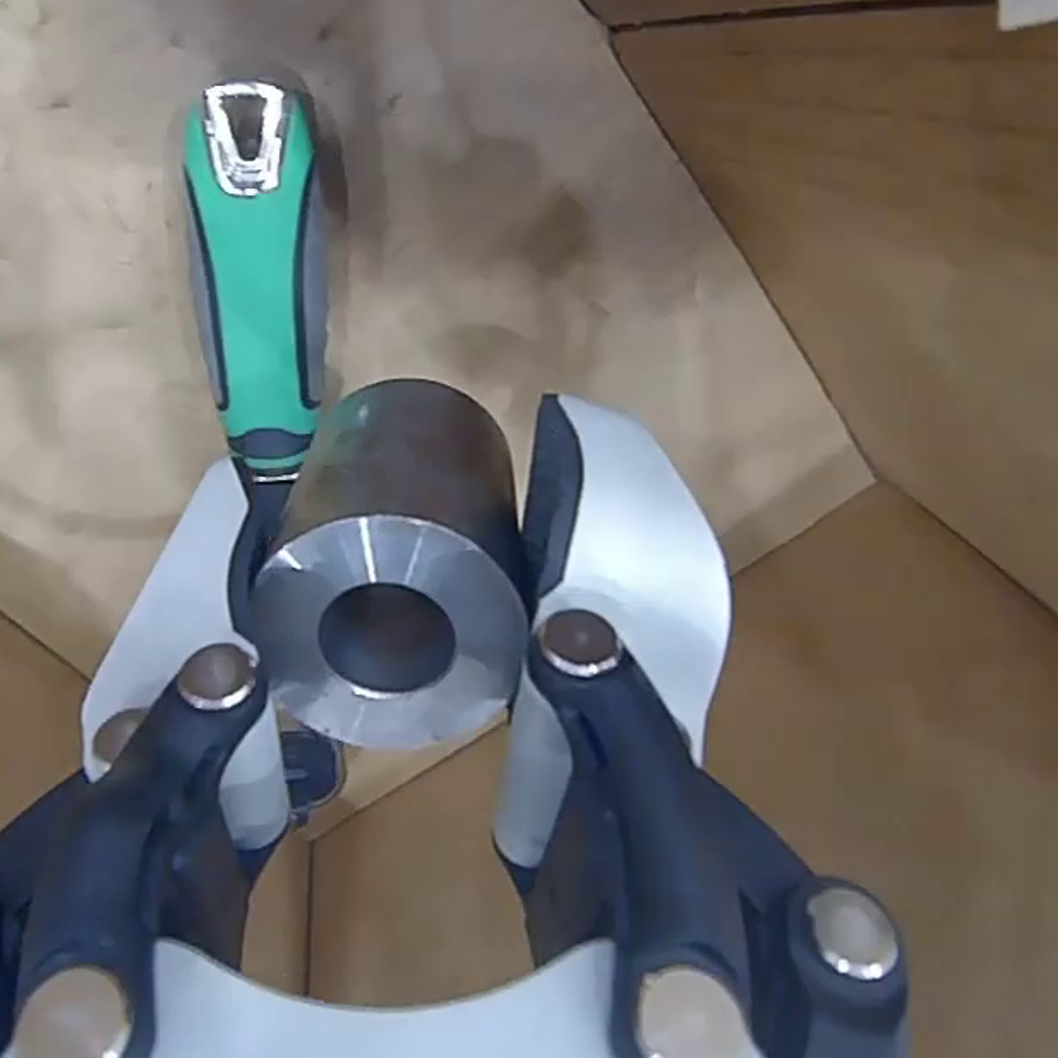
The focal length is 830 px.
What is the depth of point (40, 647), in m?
0.245
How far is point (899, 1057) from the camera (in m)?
0.067
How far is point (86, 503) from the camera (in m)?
0.231
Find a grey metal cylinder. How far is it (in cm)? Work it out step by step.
Position in the image: (390, 618)
Opposite edges: (390, 381), (390, 746)
Apparent size = 746 - 381 = 365 px
True size ~ 5.1 cm
Depth = focal length * true size / apparent size = 830 * 5.1 / 365 = 11.6 cm
